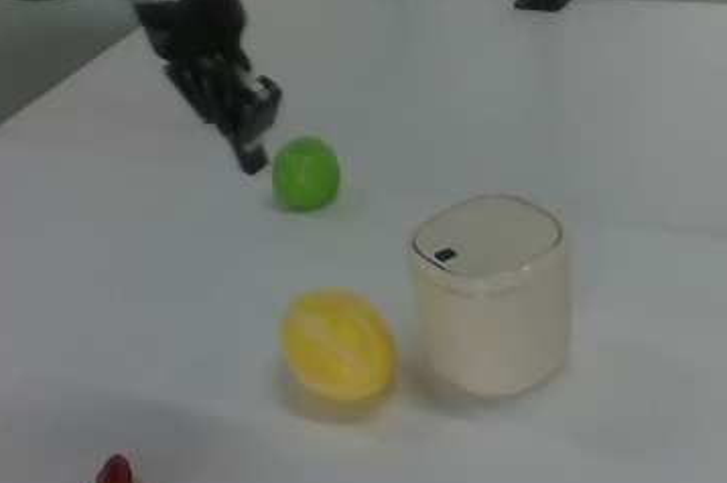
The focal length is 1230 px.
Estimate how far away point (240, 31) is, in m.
0.90
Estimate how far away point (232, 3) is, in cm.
89.0
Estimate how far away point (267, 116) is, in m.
0.93
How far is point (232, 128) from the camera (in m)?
0.96
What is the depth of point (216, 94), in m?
0.93
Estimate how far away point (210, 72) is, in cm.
92.2
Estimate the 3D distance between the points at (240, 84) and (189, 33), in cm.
5.8
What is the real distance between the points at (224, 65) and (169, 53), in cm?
4.0
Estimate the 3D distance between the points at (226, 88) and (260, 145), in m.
0.07
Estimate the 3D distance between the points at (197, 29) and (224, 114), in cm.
8.4
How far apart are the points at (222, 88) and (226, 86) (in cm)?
0.8
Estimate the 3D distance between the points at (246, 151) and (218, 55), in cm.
10.6
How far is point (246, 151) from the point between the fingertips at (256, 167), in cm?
2.6
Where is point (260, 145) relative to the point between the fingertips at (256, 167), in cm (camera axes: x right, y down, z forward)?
0.5, -1.6, -2.3
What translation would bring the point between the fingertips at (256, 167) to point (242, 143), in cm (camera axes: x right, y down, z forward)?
-0.9, -1.7, -2.8
